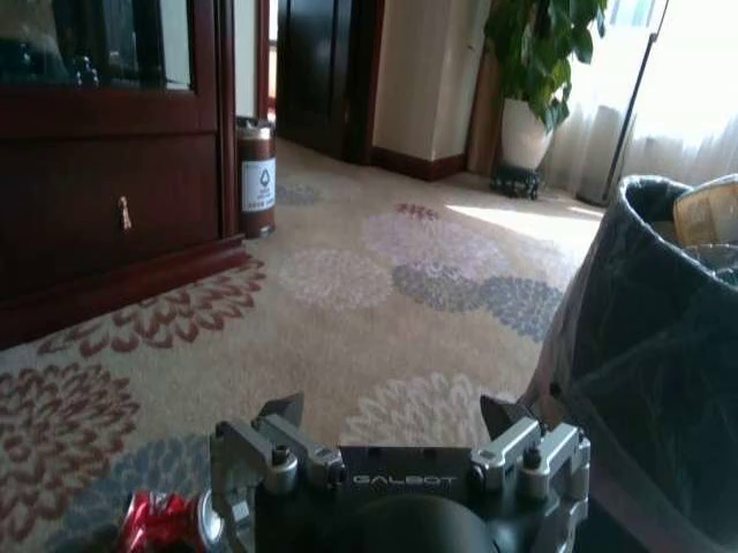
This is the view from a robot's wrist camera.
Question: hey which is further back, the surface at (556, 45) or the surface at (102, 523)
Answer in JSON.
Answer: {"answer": "surface at (556, 45)"}

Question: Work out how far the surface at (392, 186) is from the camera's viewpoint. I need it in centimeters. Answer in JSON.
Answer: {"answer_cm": 206}

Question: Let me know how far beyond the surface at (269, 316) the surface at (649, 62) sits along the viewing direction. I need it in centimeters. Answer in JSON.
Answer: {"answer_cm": 149}

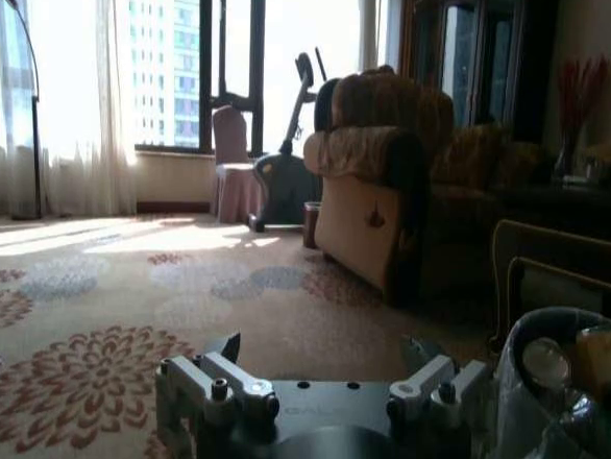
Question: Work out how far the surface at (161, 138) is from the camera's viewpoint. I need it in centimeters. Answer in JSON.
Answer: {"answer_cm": 367}

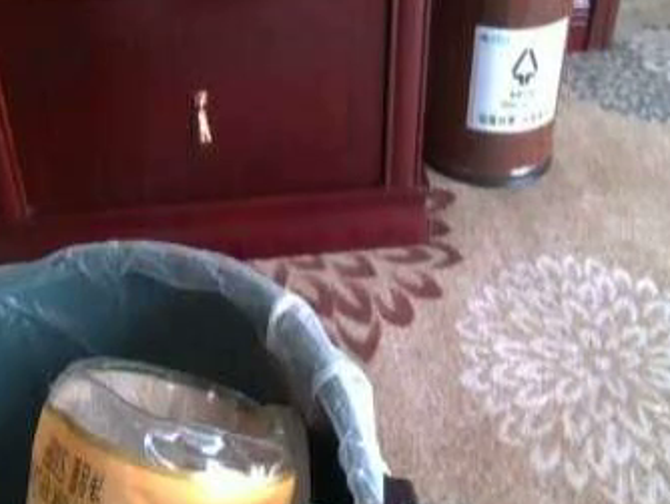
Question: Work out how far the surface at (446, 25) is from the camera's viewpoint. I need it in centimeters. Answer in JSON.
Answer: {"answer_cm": 96}

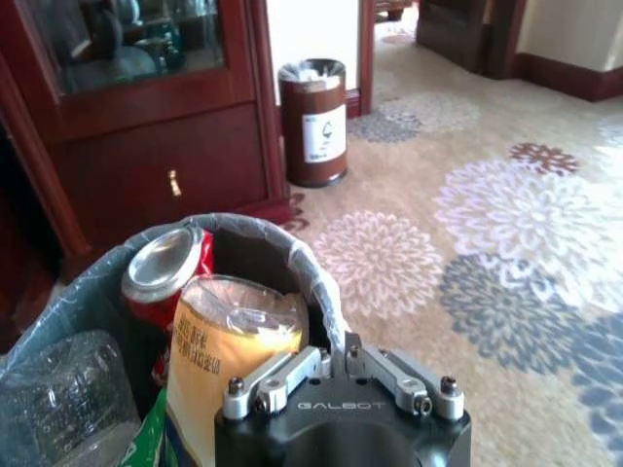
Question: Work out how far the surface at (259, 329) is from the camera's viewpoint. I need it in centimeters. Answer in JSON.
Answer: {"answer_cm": 15}

